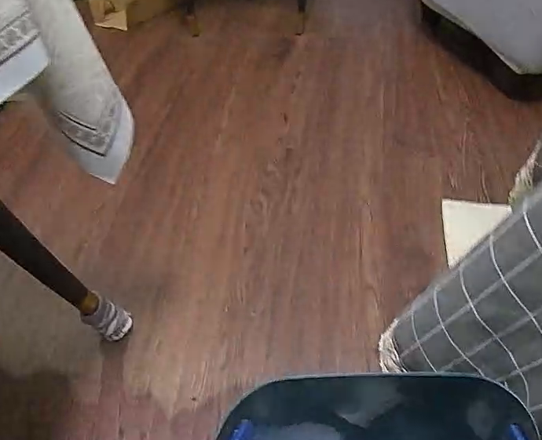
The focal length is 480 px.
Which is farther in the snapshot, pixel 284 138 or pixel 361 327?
pixel 284 138

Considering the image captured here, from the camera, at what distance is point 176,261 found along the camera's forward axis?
2.511 ft

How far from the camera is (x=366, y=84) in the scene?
3.473 feet

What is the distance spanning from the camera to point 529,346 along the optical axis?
0.299 metres

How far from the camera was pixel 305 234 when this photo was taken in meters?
0.776

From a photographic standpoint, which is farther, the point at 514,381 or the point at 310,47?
the point at 310,47

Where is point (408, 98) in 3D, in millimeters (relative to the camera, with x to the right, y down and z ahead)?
(290, -275, 1011)

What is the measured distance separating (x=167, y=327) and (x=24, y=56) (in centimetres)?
46.7

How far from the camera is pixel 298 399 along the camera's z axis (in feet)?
1.110

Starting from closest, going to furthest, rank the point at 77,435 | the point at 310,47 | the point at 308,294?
the point at 77,435 < the point at 308,294 < the point at 310,47

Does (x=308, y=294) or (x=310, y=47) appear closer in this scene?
(x=308, y=294)

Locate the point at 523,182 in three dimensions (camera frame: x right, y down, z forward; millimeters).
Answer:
(268, -48, 470)

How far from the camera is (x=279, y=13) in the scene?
1345 mm

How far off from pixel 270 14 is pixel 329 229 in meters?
0.853

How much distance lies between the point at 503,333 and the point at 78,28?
1.386 ft

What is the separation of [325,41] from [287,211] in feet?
1.996

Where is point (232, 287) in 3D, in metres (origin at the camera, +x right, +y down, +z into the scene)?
(-0.059, 0.099, 0.721)

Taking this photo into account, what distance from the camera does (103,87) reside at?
0.408 meters

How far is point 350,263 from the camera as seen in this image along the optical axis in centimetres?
72.9

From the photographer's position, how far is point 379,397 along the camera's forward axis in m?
0.340

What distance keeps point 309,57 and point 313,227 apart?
554 millimetres

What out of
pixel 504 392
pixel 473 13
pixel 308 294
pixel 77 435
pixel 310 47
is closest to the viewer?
pixel 504 392

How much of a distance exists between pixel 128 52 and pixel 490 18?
3.093 feet
